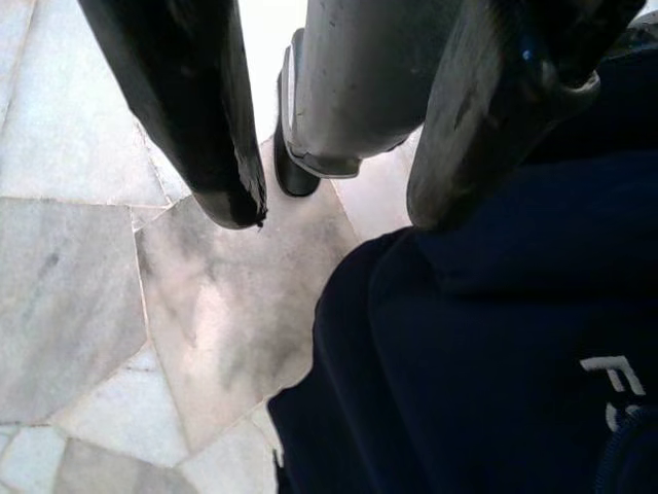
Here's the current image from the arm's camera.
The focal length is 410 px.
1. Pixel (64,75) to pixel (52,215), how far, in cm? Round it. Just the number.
20
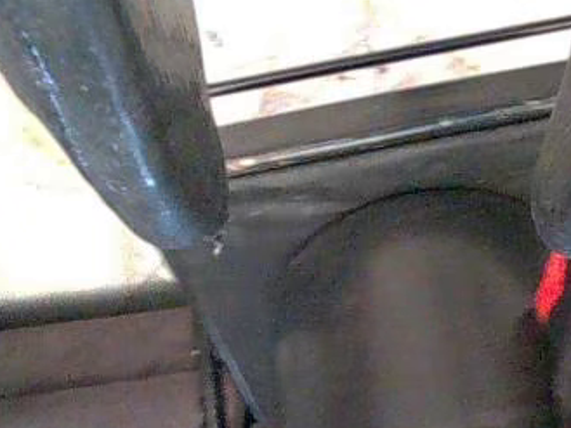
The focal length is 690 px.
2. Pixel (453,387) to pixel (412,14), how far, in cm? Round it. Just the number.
62
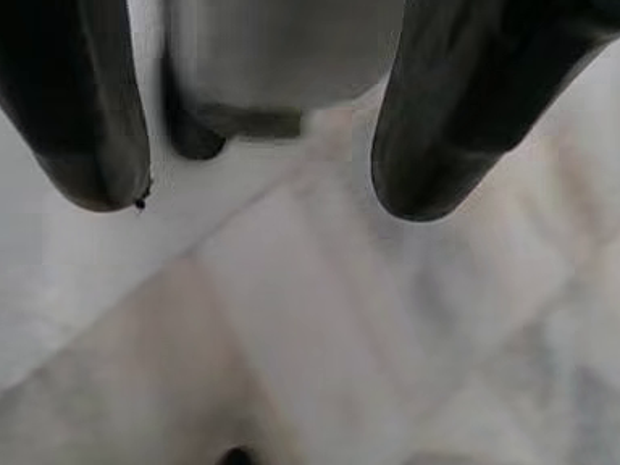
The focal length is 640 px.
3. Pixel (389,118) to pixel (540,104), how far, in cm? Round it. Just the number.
3
